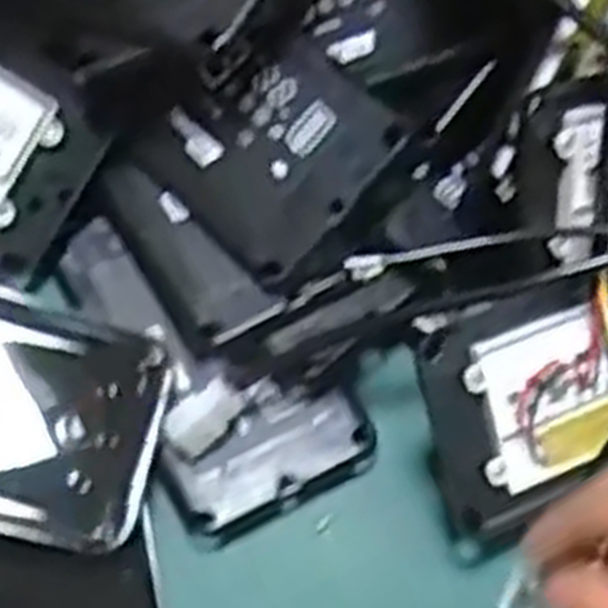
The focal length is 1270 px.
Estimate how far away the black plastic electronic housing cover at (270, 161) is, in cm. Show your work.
Endpoints: (176, 106), (339, 268)
Actual size ≈ 9.4 cm
Size in the image = √((339 - 176)² + (268 - 106)²) = 230 px
Distance = focal length · actual size / size in the image = 1270 · 9.4 / 230 = 51.9 cm
